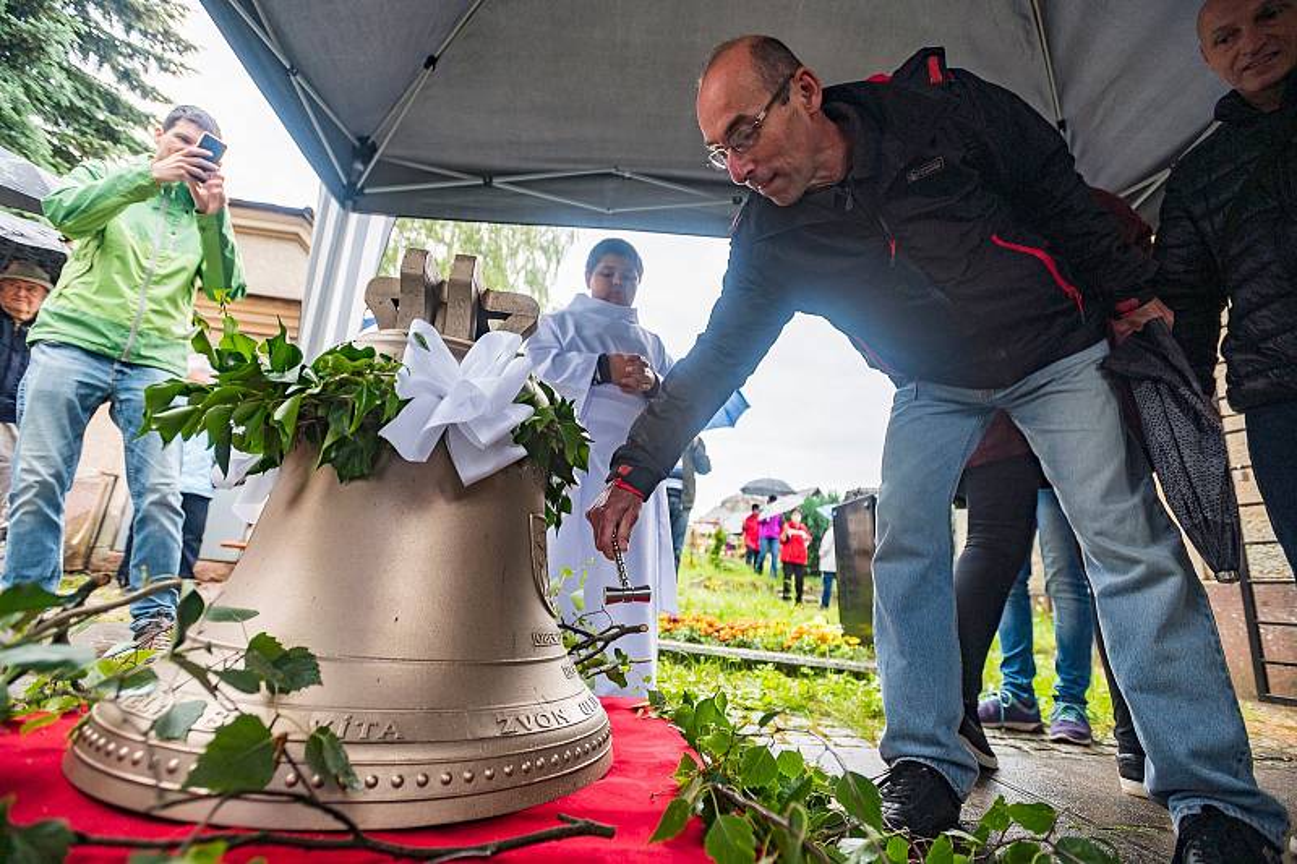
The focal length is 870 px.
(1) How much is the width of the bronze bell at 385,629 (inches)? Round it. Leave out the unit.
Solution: 26
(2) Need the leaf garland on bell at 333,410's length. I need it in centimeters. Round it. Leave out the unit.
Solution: 53
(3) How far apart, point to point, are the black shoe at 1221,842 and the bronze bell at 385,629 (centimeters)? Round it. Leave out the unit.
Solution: 126
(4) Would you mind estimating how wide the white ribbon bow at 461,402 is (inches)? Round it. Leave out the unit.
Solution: 7
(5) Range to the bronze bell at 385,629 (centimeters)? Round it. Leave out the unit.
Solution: 98
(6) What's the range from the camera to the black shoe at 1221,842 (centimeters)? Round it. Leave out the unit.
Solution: 131
